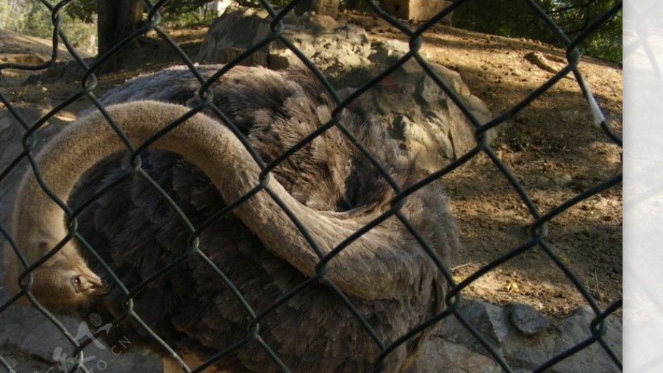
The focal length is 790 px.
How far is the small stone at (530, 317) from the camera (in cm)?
386.1
